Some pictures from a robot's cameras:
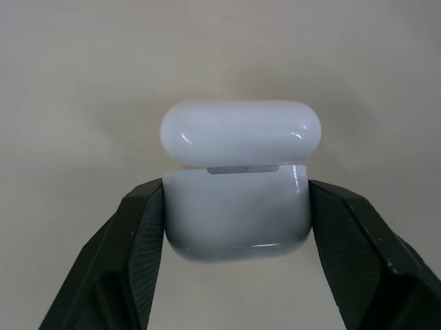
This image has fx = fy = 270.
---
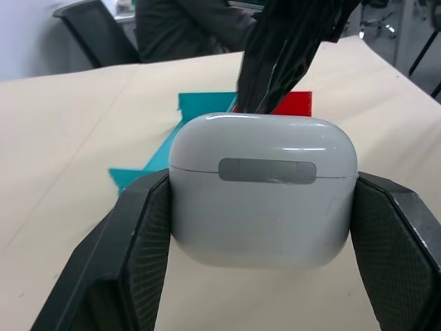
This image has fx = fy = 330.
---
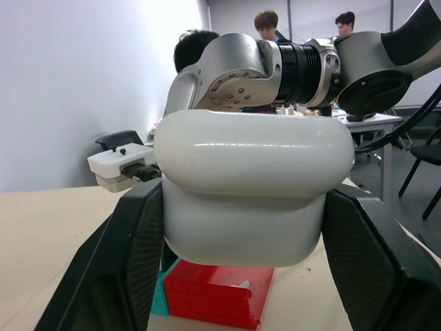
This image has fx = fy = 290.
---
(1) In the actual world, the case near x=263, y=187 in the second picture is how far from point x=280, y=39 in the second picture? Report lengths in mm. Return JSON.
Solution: {"estimate_mm": 94}
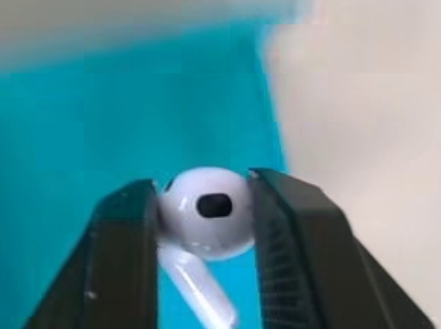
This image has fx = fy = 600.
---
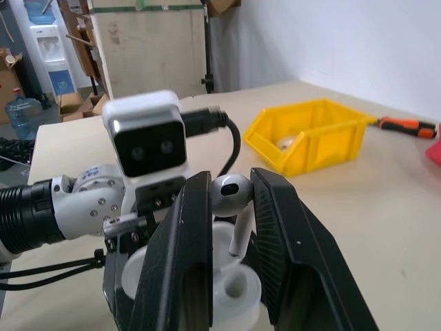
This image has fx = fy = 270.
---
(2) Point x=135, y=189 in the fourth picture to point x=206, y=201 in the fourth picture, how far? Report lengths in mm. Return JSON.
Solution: {"estimate_mm": 15}
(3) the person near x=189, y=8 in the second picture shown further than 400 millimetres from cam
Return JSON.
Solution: {"estimate": true}
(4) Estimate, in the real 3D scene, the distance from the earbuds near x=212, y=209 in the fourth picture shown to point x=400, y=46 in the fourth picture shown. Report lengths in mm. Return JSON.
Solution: {"estimate_mm": 86}
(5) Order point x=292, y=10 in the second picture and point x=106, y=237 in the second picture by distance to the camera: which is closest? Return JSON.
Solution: {"estimate": "point x=106, y=237 in the second picture"}
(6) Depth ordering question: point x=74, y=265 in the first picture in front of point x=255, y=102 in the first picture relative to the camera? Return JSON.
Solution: {"estimate": true}
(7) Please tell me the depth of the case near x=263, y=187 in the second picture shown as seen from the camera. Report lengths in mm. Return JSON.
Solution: {"estimate_mm": 85}
